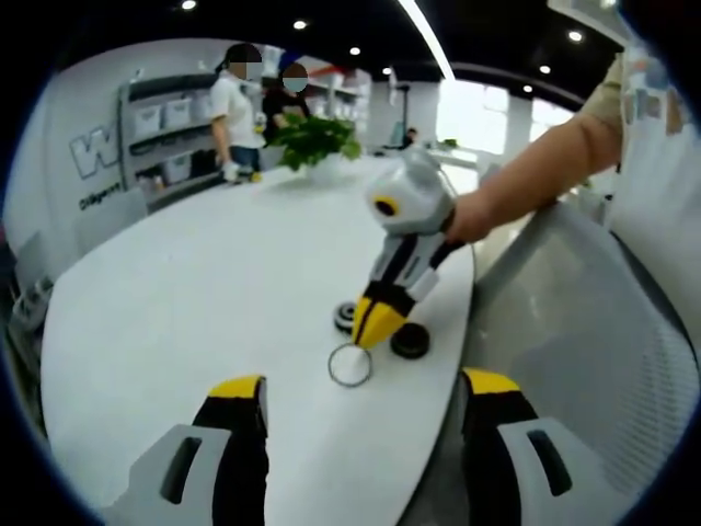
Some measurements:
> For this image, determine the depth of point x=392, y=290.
Approx. 8.6 inches.
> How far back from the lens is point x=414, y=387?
Approx. 8.2 inches.
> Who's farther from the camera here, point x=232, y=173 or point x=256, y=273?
Point x=232, y=173.
